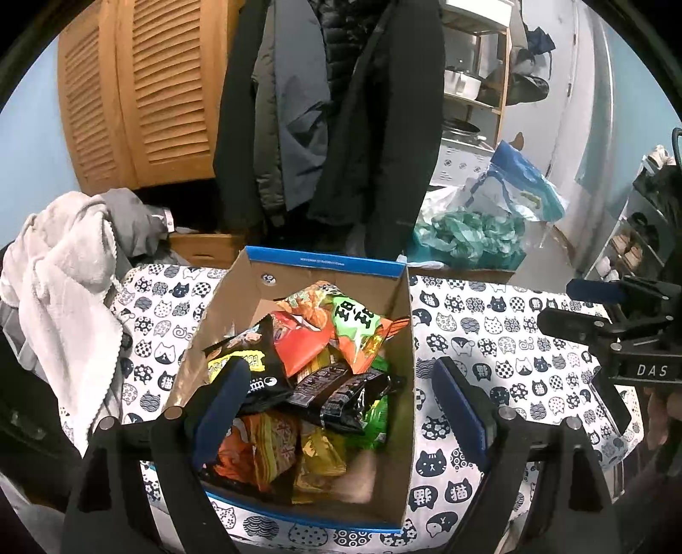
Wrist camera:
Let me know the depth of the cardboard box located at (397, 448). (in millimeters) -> 218 mm
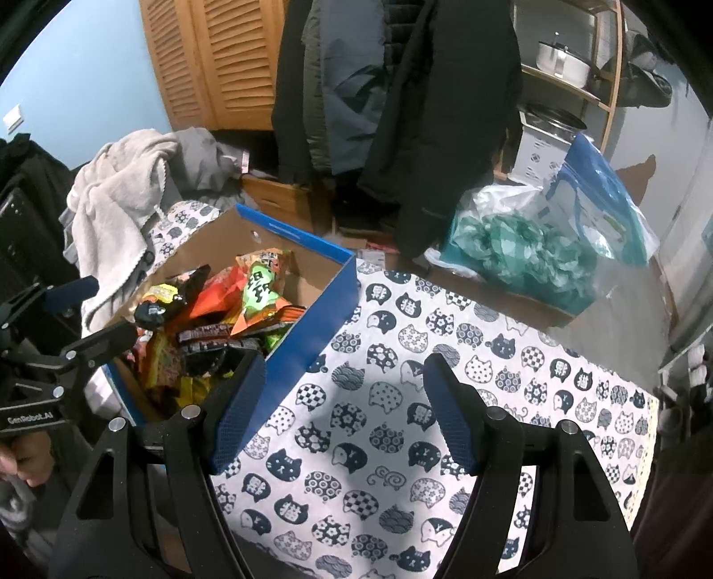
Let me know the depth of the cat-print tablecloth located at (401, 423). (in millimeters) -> 297 mm
